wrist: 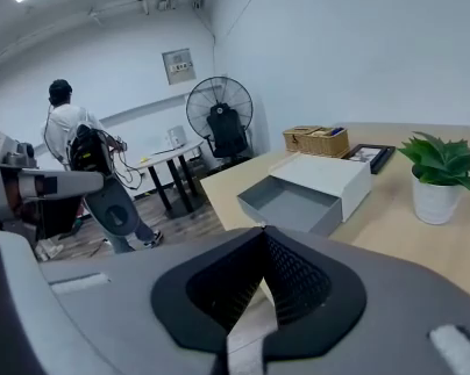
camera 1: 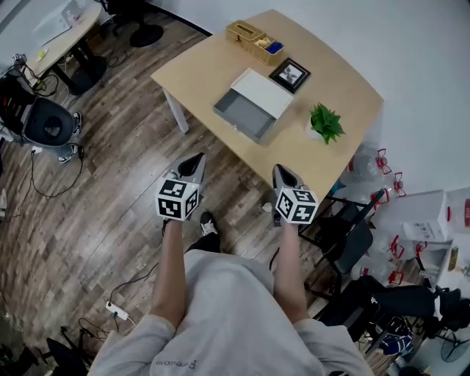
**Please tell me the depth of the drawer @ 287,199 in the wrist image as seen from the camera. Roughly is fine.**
about 47 cm

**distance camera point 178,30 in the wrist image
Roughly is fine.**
about 220 cm

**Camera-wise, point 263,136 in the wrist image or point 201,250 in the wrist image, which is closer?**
point 201,250 in the wrist image

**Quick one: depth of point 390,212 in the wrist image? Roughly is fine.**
about 29 cm

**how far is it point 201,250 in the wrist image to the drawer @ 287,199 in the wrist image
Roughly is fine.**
about 41 cm

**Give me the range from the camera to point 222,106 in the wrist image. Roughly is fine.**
about 208 cm

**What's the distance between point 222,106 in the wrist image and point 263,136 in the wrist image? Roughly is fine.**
about 67 cm

